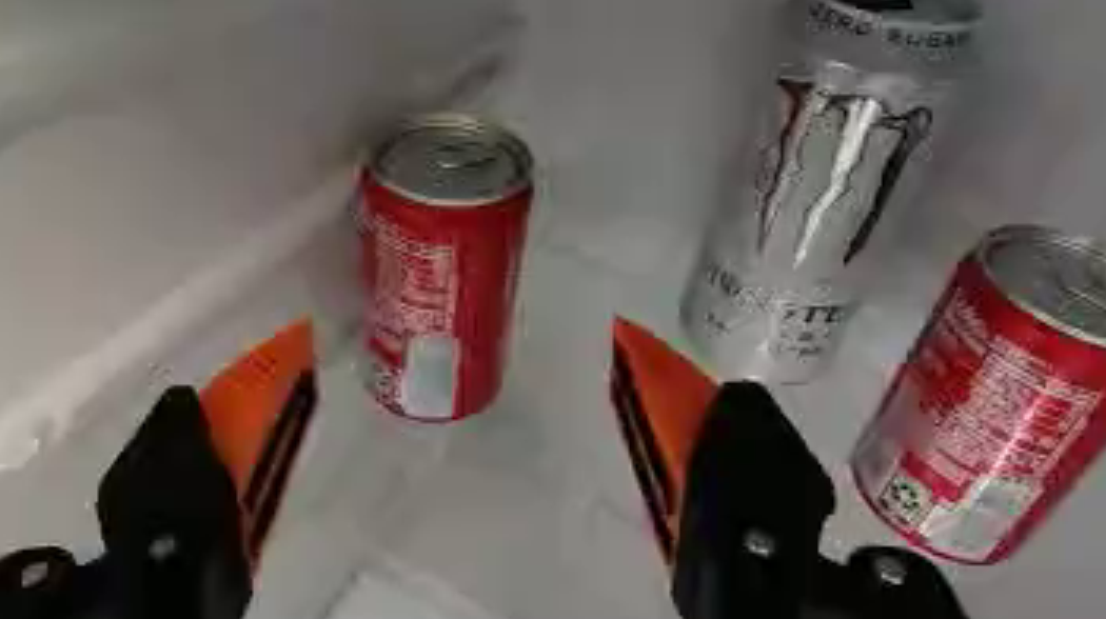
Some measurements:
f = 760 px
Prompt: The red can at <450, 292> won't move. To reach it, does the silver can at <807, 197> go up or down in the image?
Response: Down.

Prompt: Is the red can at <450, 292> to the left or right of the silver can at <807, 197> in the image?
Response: Left.

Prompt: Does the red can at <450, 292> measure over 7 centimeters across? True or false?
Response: False.

